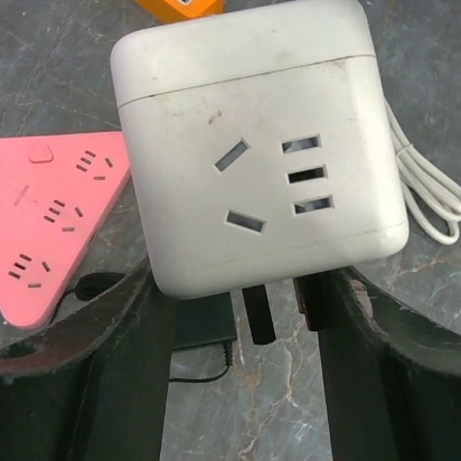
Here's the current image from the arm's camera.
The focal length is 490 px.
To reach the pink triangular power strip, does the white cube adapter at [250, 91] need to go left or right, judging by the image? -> Left.
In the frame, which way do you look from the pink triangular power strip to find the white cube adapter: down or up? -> Up.
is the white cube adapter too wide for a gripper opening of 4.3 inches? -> No.
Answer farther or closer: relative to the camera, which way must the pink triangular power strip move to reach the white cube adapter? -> Closer.
